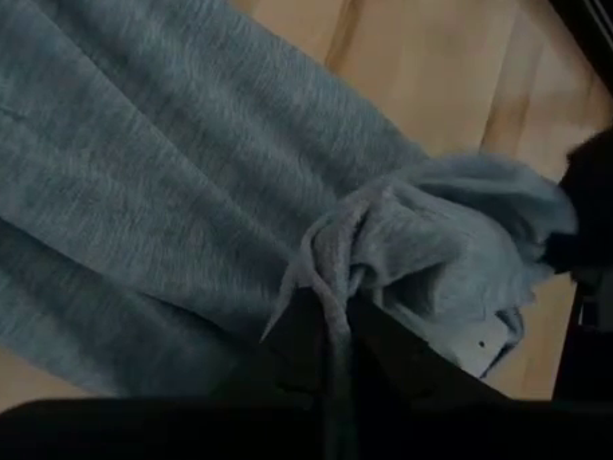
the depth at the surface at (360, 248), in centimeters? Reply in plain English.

Along the camera's viewing axis, the surface at (360, 248) is 11 cm out.

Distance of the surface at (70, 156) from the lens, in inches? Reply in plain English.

The surface at (70, 156) is at a depth of 6 in.

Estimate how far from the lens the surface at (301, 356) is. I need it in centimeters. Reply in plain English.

The surface at (301, 356) appears at a camera distance of 7 cm.

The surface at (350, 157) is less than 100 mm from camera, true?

No

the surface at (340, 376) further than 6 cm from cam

Yes

